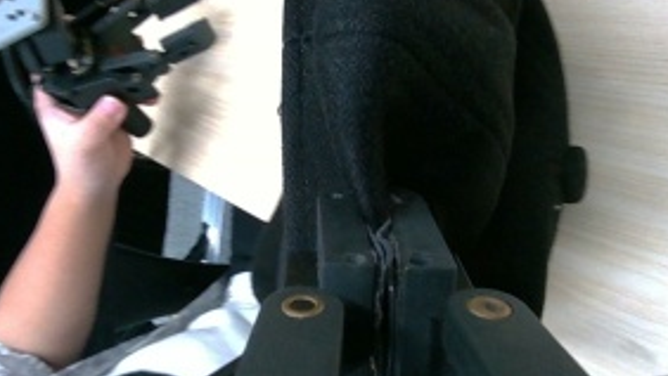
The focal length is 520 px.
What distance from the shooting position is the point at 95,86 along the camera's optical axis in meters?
0.387

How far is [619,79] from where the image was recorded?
0.736 ft

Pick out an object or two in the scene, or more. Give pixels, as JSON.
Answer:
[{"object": "cap", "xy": [413, 50]}]

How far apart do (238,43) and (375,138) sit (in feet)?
1.147

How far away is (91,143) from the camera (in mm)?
408

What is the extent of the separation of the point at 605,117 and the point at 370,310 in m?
0.194

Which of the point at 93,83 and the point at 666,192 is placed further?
the point at 93,83

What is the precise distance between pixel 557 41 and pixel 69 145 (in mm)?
356

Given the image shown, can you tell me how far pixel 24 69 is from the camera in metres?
0.387

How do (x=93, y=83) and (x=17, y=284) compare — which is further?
(x=17, y=284)

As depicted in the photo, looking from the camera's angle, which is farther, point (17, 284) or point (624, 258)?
point (17, 284)

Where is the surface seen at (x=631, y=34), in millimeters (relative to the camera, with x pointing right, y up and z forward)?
(125, 65, 219)

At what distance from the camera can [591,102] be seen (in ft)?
0.766

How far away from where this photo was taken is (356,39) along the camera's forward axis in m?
0.094

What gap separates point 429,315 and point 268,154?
33.0cm

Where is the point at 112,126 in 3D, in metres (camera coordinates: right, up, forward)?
(-0.178, 0.050, 0.410)

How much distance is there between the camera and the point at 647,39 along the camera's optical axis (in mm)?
215

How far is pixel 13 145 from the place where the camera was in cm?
116.1
